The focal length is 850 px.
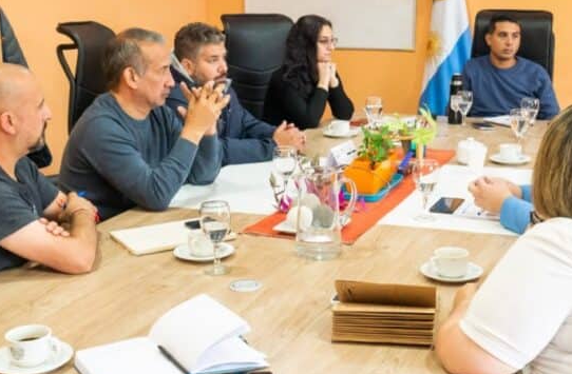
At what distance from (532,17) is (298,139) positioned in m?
1.98

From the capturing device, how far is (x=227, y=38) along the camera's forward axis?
4594 millimetres

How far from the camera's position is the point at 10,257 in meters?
2.08

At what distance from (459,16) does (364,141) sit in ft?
9.63

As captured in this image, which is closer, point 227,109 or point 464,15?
point 227,109

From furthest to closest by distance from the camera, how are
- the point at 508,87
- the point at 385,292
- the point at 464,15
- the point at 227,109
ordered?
the point at 464,15 → the point at 508,87 → the point at 227,109 → the point at 385,292

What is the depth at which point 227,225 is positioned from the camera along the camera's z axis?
6.66 ft

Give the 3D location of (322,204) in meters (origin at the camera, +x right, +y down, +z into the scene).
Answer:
(0.09, 0.05, 2.18)

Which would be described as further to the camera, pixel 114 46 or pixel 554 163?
pixel 114 46

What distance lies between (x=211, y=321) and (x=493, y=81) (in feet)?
11.2

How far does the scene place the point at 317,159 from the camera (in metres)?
2.65

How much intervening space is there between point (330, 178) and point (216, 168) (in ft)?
2.82

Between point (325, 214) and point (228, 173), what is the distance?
0.99 m

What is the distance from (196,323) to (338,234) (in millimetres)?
695

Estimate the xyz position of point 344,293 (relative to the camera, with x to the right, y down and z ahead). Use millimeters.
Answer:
(114, 208, 1654)

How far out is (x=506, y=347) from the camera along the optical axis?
1.42m

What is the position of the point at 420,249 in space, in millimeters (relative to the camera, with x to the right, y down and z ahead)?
(345, 160, 2182)

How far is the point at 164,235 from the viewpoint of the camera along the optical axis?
2289mm

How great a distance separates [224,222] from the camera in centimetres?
201

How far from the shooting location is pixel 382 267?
205 centimetres

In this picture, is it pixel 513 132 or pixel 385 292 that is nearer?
pixel 385 292

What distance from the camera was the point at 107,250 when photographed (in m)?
2.22

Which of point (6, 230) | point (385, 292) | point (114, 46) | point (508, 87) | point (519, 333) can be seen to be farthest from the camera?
point (508, 87)
